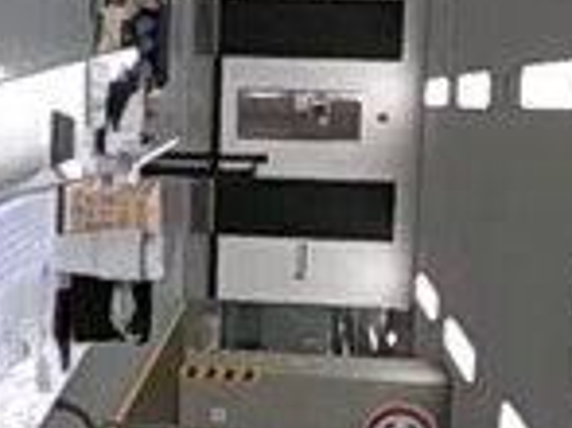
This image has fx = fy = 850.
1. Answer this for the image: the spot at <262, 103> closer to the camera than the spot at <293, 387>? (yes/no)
No.
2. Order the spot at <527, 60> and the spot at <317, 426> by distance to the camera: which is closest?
Looks like the spot at <527, 60>.
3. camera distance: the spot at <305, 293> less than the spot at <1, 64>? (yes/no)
No.
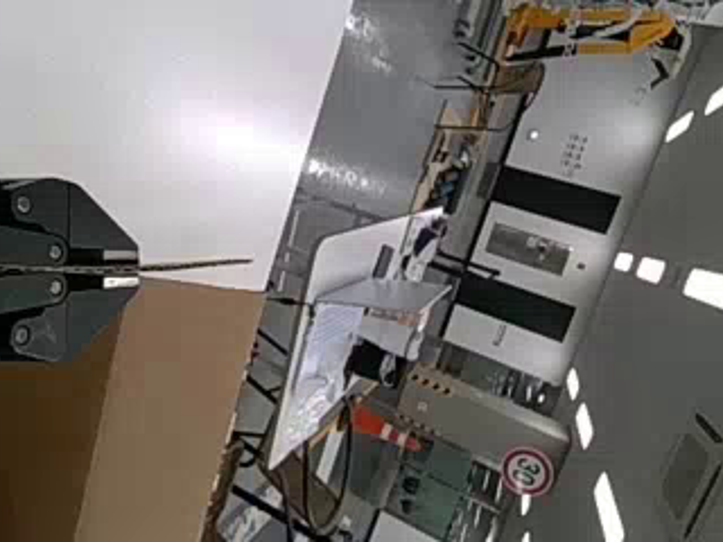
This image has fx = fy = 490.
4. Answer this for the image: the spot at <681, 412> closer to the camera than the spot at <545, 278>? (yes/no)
Yes.
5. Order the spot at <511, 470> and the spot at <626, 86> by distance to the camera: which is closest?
Looks like the spot at <511, 470>.
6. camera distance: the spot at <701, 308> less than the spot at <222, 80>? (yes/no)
No.
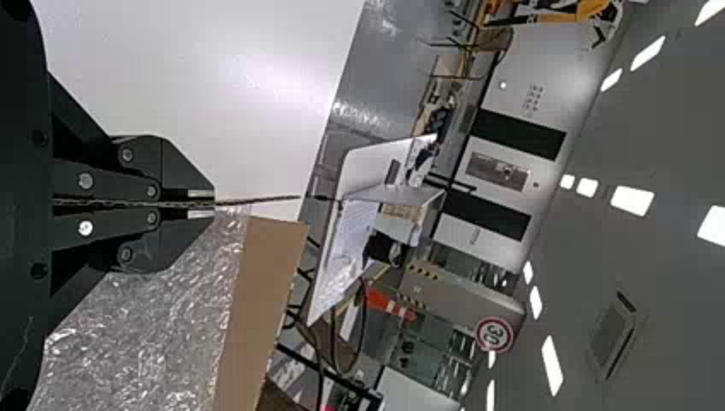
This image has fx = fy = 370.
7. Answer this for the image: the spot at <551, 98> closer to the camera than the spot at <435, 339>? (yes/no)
Yes.
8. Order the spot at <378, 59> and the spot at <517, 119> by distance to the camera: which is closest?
Looks like the spot at <378, 59>.
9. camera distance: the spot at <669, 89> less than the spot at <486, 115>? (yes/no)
Yes.
